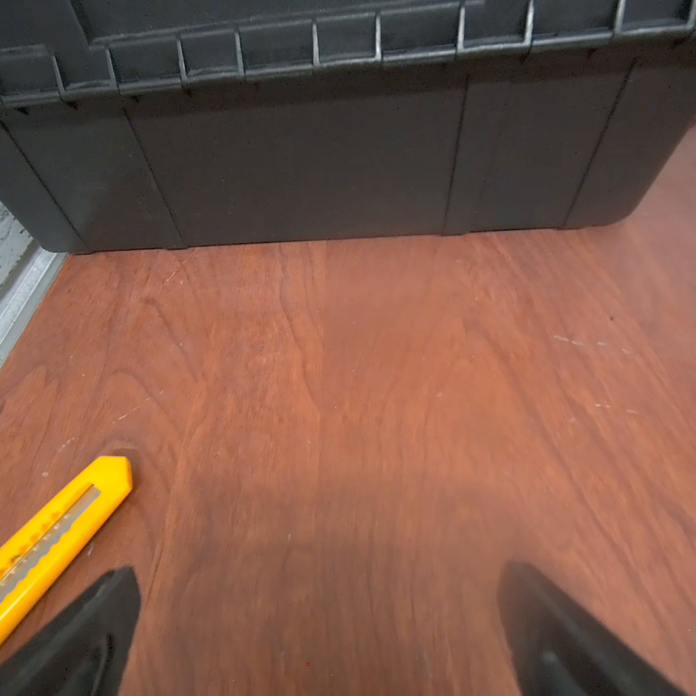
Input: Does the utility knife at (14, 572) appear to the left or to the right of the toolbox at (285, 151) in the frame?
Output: Left.
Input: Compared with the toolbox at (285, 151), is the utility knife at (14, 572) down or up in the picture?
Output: Down.
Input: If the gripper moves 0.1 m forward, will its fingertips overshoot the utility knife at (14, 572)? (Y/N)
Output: Y.
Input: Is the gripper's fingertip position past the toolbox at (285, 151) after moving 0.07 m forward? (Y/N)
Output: N.
